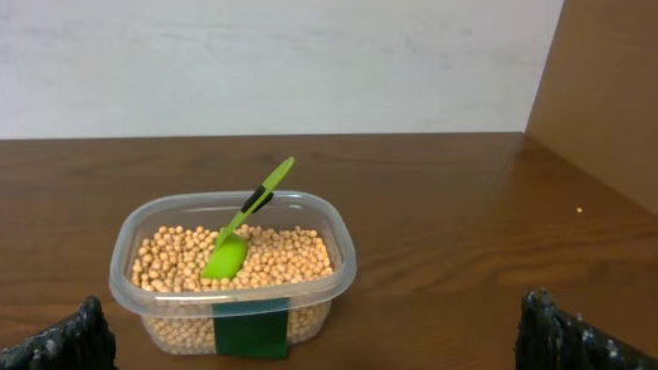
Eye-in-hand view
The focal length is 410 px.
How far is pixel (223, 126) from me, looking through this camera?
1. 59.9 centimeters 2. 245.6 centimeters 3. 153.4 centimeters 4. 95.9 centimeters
1. 59.9 centimeters
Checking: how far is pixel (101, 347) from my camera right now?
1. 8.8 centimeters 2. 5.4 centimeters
1. 8.8 centimeters
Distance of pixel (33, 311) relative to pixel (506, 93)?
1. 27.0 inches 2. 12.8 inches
1. 27.0 inches
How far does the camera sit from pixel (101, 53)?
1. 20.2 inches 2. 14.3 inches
1. 20.2 inches
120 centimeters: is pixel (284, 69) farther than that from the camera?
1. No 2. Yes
1. No
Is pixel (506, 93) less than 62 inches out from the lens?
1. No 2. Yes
2. Yes
